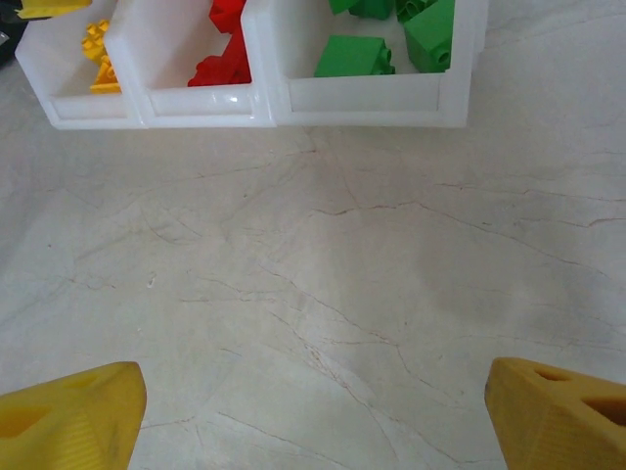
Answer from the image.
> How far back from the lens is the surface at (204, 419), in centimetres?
24.6 centimetres.
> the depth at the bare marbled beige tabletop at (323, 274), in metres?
0.245 metres.
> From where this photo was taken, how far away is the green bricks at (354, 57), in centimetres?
24.2 centimetres.
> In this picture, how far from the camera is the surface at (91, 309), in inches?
12.3 inches.
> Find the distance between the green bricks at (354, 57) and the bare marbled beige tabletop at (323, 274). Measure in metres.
0.139 metres.
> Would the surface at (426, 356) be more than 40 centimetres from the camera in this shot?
No.
